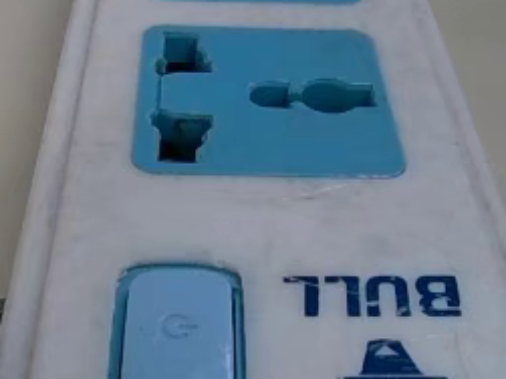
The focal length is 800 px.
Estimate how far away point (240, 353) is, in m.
0.076
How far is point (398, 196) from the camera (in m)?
0.090
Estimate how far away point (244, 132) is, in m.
0.098
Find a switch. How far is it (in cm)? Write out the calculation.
Position in the image: (178, 315)
Endpoints: (124, 342), (235, 344)
Span in the image = sqrt((235 - 124)**2 + (344 - 342)**2) = 111 px
True span ~ 1.1 cm
Depth = focal length * true span / span in the image = 800 * 1.1 / 111 = 7.9 cm
